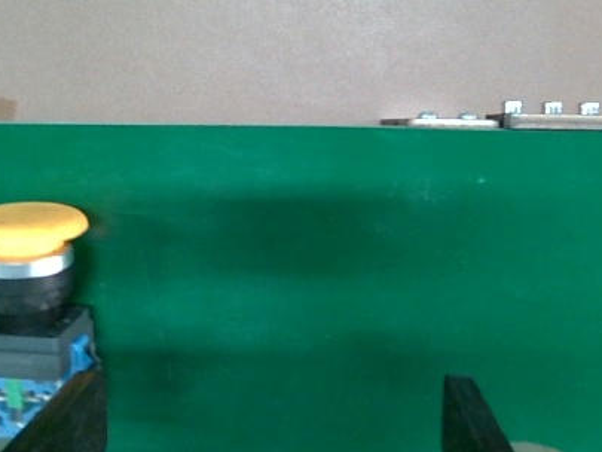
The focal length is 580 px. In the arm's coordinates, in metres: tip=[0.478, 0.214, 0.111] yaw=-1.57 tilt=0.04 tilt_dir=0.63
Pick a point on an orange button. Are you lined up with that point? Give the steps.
Orange button: at (20, 298)
Going straight down, the gripper lands at: (289, 334)
Error right in the picture: about -0.086 m
Error up in the picture: about 0.020 m
Picture right, in the arm's axes = (cos(yaw), sin(yaw)) = (cos(-1.57), sin(-1.57)) = (0.001, -1.000)
Picture up, in the arm's axes = (-sin(yaw), cos(yaw)) = (1.000, 0.001)
Move = error right * picture right + error up * picture up = -0.086 * (0.001, -1.000) + 0.020 * (1.000, 0.001) = (0.020, 0.086) m
Goal = tip + move = (0.478, 0.214) + (0.020, 0.086) = (0.498, 0.300) m
Length of the move = sqrt(0.020^2 + 0.086^2) = 0.088 m
Lined up (within 0.02 m)? 0.088 >= 0.02, so no
